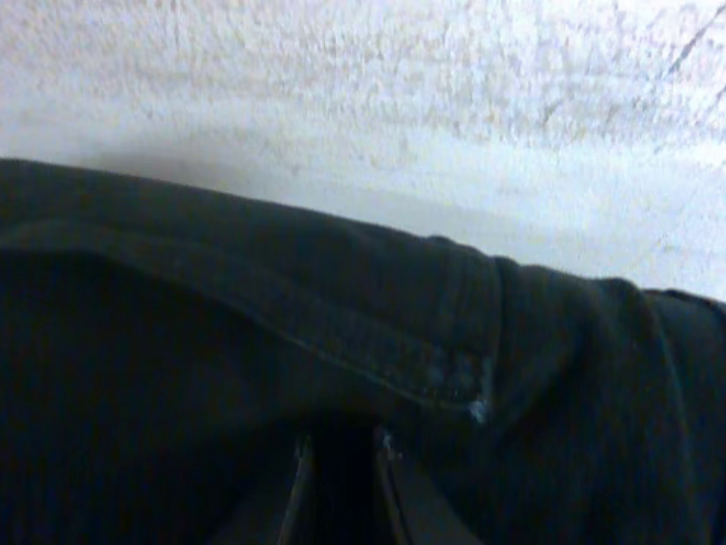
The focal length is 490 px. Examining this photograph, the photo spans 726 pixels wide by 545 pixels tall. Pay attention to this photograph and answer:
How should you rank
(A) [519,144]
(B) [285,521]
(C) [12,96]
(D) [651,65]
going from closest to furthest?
(B) [285,521], (D) [651,65], (A) [519,144], (C) [12,96]

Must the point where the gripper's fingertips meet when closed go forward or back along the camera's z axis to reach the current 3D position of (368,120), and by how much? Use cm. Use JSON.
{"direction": "forward", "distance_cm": 6.4}

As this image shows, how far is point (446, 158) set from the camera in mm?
163

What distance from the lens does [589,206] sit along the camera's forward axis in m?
0.166

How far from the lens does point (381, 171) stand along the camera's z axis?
0.172 metres

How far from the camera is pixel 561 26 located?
12.9 centimetres

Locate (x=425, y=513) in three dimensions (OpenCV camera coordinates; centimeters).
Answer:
(0.8, 3.0, 6.2)

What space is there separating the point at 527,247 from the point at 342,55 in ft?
0.311

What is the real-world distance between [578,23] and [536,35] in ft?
0.034

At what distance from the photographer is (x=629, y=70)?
13.4 centimetres

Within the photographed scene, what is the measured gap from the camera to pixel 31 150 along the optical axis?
7.67 inches

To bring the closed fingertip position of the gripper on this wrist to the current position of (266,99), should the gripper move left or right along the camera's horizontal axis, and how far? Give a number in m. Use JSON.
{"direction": "left", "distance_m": 0.028}

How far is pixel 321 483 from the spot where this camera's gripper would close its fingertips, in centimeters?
0.8

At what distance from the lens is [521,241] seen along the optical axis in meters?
0.182

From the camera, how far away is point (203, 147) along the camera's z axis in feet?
0.589

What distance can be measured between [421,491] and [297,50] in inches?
5.06

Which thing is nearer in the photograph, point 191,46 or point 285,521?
point 285,521

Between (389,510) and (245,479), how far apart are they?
4.1cm

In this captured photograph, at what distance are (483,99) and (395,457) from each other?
112 mm

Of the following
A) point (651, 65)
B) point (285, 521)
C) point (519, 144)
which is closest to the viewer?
point (285, 521)

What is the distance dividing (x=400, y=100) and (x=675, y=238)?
0.105 metres

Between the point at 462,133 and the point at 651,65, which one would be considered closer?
the point at 651,65

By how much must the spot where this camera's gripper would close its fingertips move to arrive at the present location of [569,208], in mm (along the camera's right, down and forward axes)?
(74, -56, 73)

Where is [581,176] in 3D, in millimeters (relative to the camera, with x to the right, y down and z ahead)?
(70, -31, 159)

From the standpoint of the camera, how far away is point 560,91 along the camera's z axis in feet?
0.465

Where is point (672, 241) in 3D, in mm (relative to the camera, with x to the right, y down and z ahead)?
(106, -11, 171)

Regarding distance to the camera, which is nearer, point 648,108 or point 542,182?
point 648,108
